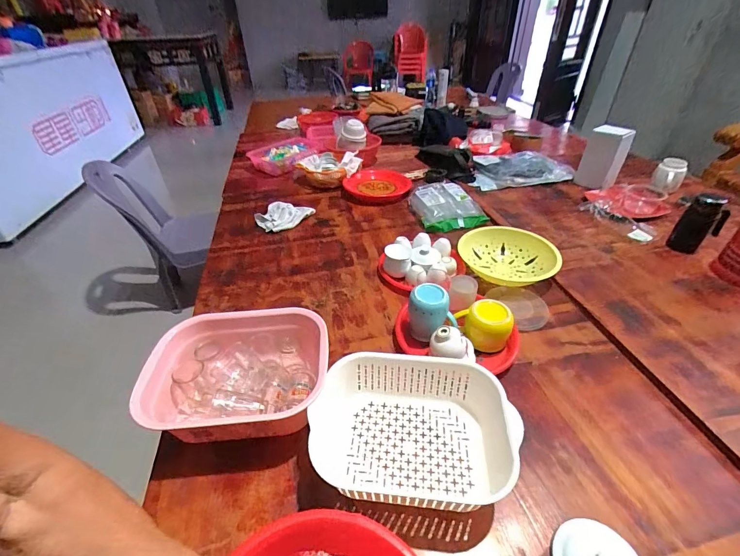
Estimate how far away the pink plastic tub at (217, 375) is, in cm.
62.4
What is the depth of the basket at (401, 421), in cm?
55.2
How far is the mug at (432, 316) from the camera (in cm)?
72.8
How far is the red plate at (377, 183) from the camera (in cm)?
138.6
